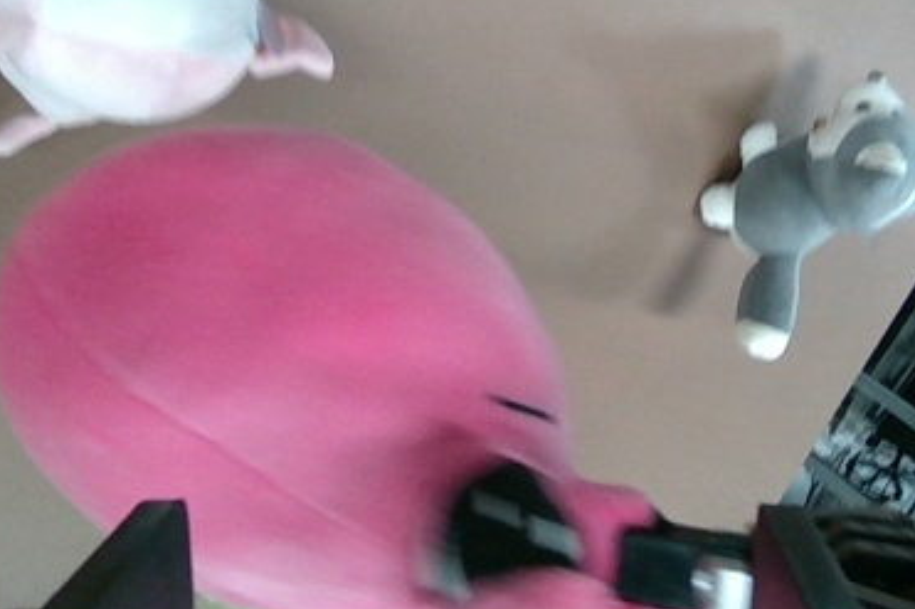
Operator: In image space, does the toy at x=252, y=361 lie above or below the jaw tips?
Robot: above
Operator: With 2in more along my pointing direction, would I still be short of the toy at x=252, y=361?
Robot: yes
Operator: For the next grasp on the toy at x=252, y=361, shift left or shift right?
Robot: left
